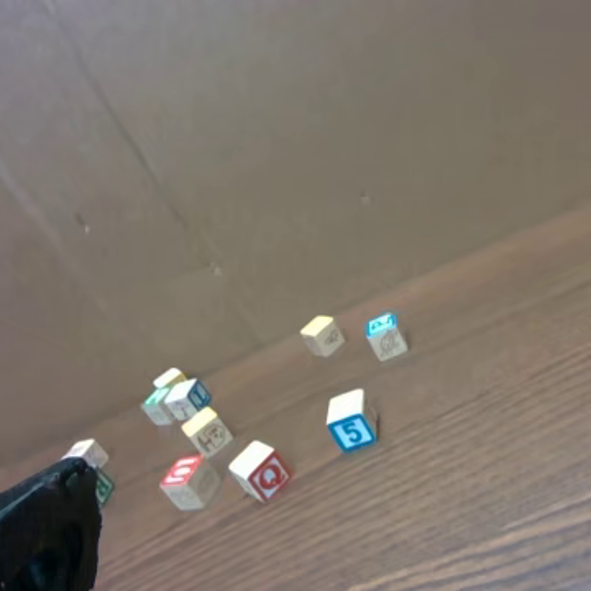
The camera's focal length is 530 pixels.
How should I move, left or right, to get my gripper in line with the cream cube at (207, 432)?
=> Left.
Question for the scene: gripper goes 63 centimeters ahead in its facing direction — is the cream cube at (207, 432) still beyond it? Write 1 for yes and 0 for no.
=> 0
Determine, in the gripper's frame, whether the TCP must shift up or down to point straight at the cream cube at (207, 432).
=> Down.
